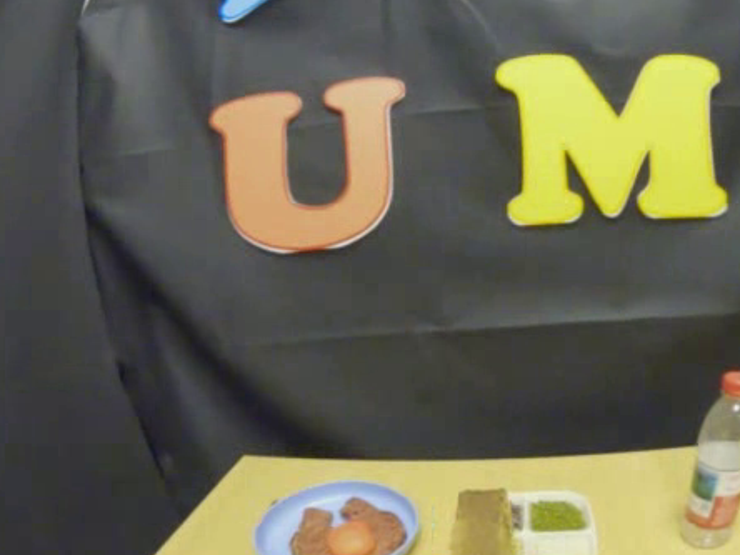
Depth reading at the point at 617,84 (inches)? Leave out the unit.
28.8
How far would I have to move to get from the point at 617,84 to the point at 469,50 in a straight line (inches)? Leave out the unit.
9.5
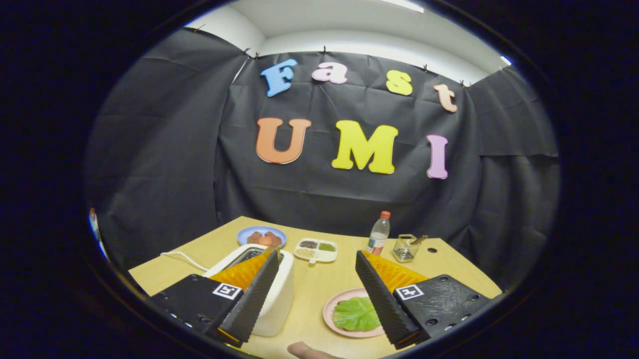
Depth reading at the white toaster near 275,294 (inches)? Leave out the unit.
6.4
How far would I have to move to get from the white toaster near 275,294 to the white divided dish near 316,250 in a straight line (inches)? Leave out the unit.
16.7
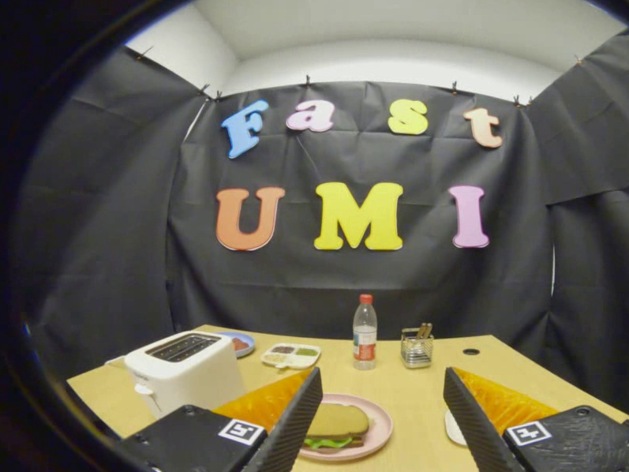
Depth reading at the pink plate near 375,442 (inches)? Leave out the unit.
10.2
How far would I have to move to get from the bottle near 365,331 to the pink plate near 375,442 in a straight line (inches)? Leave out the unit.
13.7
